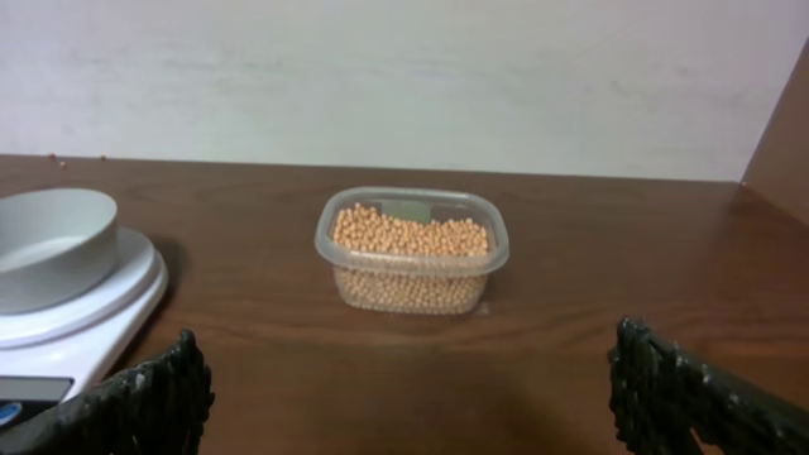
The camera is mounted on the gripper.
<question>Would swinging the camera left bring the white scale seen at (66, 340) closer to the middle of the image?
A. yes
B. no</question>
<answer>A</answer>
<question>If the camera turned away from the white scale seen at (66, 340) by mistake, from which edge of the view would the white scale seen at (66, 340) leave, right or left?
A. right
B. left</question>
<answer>B</answer>
